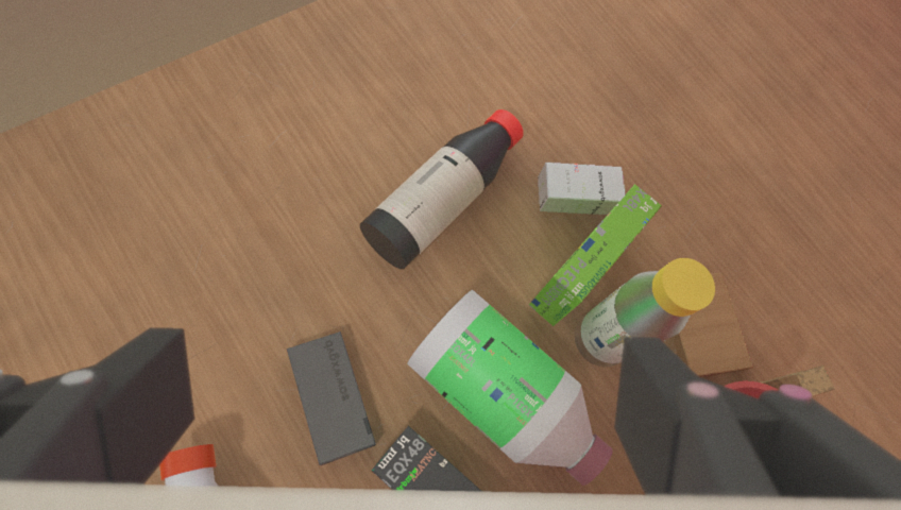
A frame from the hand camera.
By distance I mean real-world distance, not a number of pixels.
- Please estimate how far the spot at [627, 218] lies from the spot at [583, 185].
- 6.3cm
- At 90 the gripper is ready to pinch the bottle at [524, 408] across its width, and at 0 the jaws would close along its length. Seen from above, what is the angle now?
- 40 deg
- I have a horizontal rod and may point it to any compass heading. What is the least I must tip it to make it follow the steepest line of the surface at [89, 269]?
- 0 deg
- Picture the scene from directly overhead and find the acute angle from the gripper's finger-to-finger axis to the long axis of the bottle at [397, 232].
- 50 deg
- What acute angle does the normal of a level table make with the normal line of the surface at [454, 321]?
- 0 deg
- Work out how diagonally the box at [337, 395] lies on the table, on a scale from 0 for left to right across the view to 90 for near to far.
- 70 deg
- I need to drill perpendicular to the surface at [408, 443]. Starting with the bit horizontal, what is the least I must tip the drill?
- 90 deg
